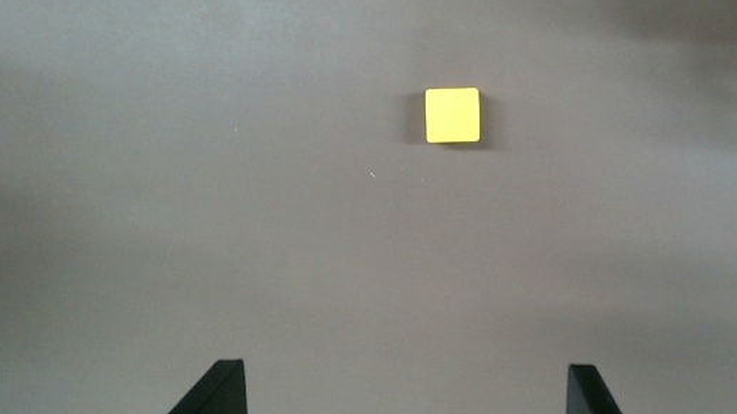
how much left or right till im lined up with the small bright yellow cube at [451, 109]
right by 1.8 centimetres
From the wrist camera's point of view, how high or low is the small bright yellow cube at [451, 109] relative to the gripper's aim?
up by 8.3 centimetres
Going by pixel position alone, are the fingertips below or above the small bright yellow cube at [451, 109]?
below
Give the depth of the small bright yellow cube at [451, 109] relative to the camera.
51.0 centimetres
